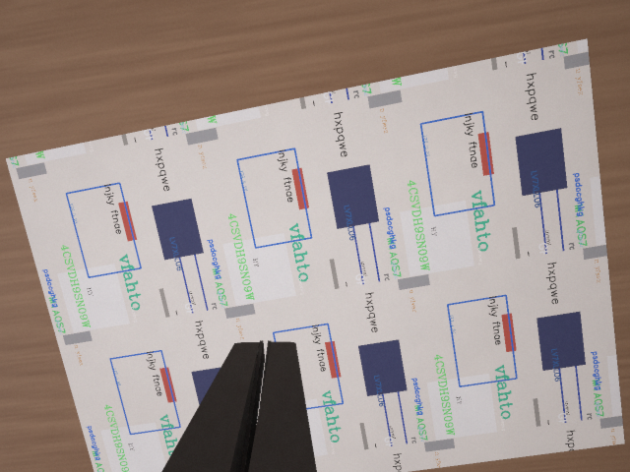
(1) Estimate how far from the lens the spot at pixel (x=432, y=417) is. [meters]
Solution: That's 0.208 meters.
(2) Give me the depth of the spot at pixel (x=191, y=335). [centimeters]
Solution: I'd estimate 20.9 centimeters.
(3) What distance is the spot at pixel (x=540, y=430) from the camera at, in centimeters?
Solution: Around 20.6 centimeters.
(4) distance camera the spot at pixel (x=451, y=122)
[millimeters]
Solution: Looks like 187 millimeters.
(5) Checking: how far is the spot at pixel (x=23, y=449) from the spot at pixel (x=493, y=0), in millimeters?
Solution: Looks like 352 millimeters.
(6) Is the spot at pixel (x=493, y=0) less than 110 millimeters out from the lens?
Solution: no
